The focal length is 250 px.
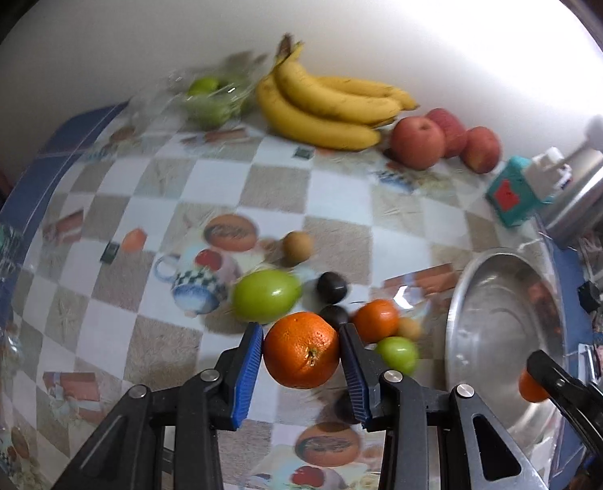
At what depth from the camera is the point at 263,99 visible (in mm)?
273

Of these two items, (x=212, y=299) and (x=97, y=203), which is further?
(x=97, y=203)

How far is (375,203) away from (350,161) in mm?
68

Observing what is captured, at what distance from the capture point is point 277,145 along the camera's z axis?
28.8cm

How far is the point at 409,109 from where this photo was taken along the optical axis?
293 mm

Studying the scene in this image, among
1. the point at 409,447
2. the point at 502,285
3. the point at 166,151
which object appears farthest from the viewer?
the point at 166,151

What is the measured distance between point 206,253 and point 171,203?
7.6 centimetres

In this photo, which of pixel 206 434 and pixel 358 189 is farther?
pixel 358 189

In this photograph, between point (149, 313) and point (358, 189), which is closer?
point (149, 313)

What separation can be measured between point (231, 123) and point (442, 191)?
303 millimetres

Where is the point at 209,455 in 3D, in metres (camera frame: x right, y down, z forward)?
(-0.021, 0.048, 0.038)

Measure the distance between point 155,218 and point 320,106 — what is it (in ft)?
0.726

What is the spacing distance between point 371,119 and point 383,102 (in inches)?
1.19

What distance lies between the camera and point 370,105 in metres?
0.256

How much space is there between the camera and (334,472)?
129 millimetres

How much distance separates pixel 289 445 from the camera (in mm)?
139

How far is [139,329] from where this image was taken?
6.69 inches

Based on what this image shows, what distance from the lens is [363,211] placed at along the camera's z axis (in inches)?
9.71

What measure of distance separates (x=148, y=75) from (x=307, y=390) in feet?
1.817

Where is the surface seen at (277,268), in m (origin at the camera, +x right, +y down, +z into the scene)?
(-0.021, 0.020, 0.211)

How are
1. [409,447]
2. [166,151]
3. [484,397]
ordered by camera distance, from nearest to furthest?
[409,447], [484,397], [166,151]

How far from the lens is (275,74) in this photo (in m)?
0.265

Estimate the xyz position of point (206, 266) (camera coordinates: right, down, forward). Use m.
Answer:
(-0.084, 0.018, 0.206)
